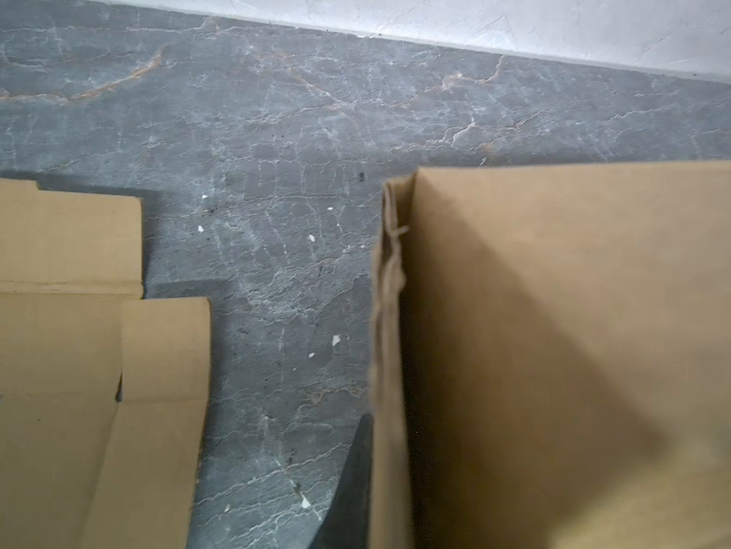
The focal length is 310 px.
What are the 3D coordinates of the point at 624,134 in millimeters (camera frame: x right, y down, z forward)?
(281, -142, 306)

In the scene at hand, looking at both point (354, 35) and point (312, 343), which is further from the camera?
point (354, 35)

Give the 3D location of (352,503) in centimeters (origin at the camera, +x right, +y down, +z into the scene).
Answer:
(-0.2, 4.5, 6.8)

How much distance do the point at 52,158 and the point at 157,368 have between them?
165 millimetres

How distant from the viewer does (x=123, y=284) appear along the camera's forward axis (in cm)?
19.3

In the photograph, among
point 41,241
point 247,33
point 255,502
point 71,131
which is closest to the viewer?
point 255,502

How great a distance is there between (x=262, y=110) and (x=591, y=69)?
0.383 meters

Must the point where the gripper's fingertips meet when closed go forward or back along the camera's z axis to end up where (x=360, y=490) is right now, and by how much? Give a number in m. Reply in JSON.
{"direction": "back", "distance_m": 0.025}

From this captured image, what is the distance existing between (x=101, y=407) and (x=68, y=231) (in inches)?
3.69

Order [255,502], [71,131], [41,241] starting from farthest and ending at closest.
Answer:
[71,131]
[41,241]
[255,502]

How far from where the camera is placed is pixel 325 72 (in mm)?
284

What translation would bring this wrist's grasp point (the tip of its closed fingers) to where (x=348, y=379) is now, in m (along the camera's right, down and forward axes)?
(-0.016, 0.011, 0.092)

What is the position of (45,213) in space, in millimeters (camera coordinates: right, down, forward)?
(-176, -32, 183)

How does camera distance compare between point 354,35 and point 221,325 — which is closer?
point 221,325

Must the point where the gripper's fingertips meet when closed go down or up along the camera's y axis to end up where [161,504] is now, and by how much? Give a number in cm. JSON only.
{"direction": "down", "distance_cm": 5.4}

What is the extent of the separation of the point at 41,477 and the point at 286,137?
9.05 inches

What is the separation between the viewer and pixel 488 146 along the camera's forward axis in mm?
274

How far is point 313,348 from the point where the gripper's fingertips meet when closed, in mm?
104

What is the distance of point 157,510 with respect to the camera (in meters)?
0.156

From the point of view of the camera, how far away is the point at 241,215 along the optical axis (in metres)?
0.220

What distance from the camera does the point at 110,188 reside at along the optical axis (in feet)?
0.714

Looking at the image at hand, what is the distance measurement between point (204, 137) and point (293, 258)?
0.119 metres

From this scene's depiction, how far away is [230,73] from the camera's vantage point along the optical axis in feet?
0.885

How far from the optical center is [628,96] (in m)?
0.332

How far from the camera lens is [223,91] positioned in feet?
0.857

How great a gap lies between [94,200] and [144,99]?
4.34 inches
